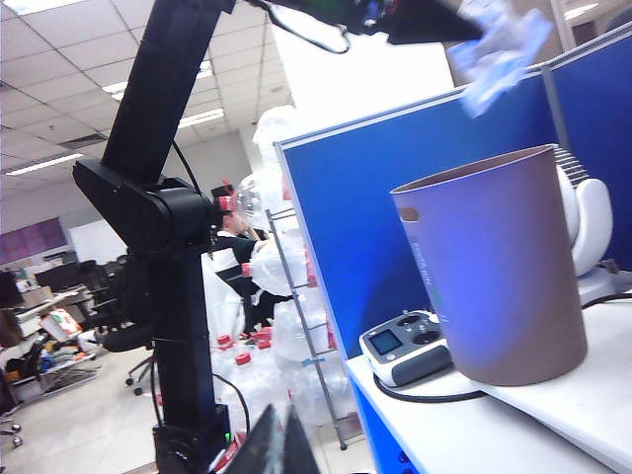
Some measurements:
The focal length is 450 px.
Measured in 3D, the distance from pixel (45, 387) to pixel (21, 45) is 2.734m.
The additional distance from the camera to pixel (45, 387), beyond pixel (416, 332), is 3.058m.
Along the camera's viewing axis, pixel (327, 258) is 0.874m out.
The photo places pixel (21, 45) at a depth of 3.231m.
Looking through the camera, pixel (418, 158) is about 0.901m away.
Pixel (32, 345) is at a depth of 3.760m.
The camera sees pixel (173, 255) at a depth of 0.438m.
